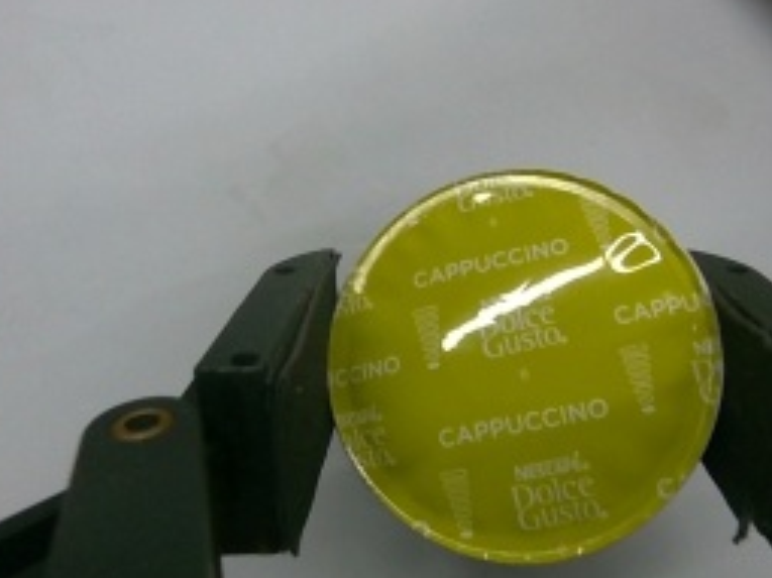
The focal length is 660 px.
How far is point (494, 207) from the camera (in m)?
0.09
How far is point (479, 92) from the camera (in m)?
0.17
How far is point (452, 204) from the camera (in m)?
0.09
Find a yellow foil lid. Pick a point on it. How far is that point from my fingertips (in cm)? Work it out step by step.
Where the fingertips would meet: at (507, 295), depth ≈ 11.4 cm
Yellow foil lid: at (525, 373), depth ≈ 8.4 cm
Ahead = object depth - fingertip depth = 8.4 - 11.4 = -3.0 cm
Right of the fingertips ≈ 0.0 cm
Down from the fingertips ≈ 0.8 cm
Straight-line distance = sqrt(ahead^2 + right^2 + down^2) = sqrt((-3.0)^2 + 0.0^2 + 0.8^2) = 3.1 cm
